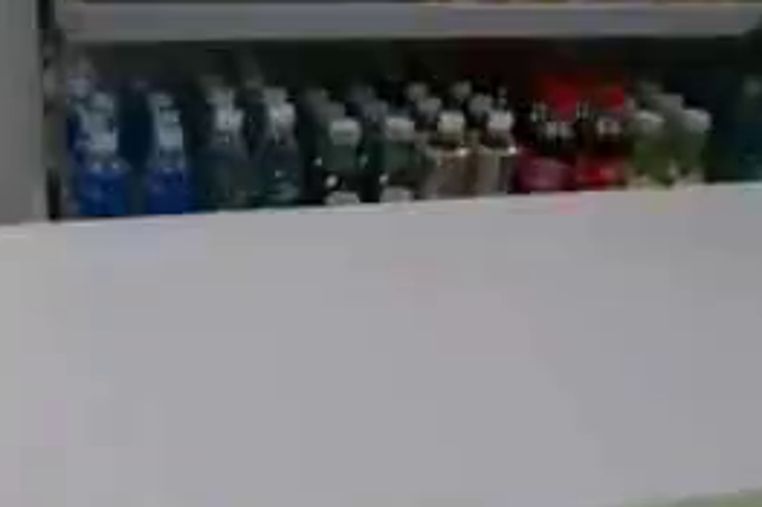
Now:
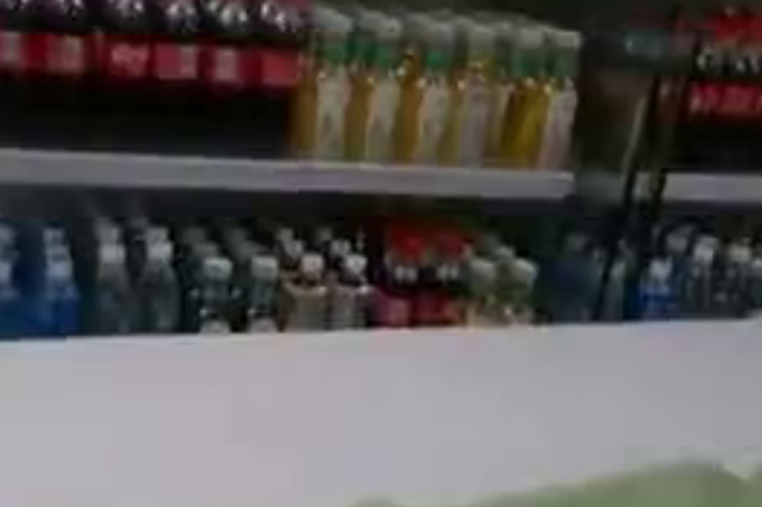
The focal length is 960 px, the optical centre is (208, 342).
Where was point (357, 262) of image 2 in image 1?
[503, 119]
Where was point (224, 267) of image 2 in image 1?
[351, 131]
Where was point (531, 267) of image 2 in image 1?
[704, 119]
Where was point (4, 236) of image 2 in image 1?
[108, 103]
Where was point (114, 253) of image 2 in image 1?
[229, 118]
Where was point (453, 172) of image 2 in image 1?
[620, 8]
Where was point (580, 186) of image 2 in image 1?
out of view
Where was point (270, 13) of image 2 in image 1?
out of view
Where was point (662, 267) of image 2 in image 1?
out of view
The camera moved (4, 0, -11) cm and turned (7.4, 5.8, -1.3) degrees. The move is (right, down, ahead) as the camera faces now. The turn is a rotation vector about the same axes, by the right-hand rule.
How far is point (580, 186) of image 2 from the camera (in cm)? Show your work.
Same point in image 1: out of view, so can't triangulate
Depth ≈ 143.1 cm
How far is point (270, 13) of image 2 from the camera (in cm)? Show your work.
Same point in image 1: out of view, so can't triangulate
Depth ≈ 123.7 cm
